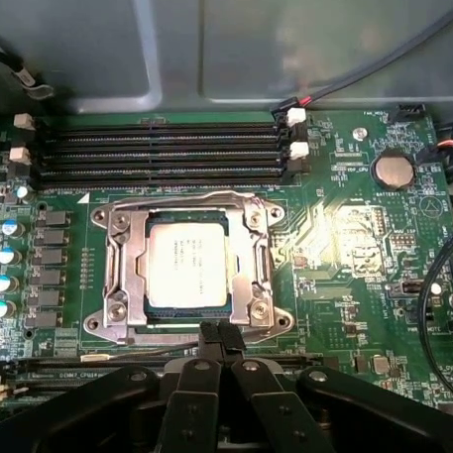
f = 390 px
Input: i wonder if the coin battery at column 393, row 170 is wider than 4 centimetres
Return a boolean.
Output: false
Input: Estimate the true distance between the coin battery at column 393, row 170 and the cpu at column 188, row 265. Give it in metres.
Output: approx. 0.12 metres
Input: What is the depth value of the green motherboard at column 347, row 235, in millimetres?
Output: approx. 208 millimetres
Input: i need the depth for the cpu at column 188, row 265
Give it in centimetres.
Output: approx. 20 centimetres
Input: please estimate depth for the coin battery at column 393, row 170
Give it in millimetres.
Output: approx. 213 millimetres
